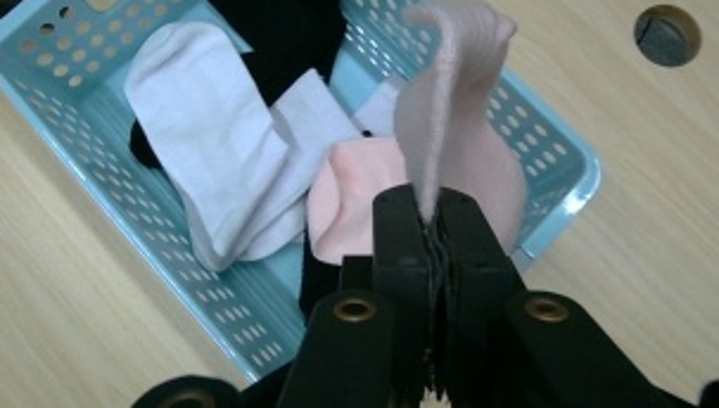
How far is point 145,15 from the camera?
35.4cm

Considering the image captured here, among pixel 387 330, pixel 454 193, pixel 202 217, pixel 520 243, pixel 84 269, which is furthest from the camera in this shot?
pixel 84 269

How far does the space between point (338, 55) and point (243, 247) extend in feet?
0.499

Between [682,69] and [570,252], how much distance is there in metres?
0.159

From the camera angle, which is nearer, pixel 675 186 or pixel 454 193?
pixel 454 193

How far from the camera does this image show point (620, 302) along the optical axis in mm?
339

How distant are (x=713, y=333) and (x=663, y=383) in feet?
0.157

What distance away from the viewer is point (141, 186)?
34.4 cm

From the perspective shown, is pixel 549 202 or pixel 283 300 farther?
pixel 283 300

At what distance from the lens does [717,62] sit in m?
0.363

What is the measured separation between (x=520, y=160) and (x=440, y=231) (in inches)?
10.04

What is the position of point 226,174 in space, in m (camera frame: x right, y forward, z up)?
(-0.085, 0.335, 0.019)

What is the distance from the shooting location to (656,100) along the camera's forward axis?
0.361 m

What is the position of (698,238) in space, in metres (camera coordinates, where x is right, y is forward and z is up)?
(0.232, 0.345, -0.024)

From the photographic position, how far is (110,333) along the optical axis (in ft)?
1.138

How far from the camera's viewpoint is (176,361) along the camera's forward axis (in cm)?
34.2

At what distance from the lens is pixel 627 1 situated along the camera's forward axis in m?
0.372

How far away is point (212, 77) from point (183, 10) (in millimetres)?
58

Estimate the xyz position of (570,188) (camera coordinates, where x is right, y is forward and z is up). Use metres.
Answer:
(0.112, 0.270, 0.008)

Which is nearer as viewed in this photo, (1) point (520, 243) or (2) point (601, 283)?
(1) point (520, 243)

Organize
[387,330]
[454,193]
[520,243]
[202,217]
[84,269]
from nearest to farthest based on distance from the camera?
[387,330], [454,193], [520,243], [202,217], [84,269]

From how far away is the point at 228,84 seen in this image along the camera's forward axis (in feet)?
1.173

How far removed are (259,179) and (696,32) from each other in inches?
13.15
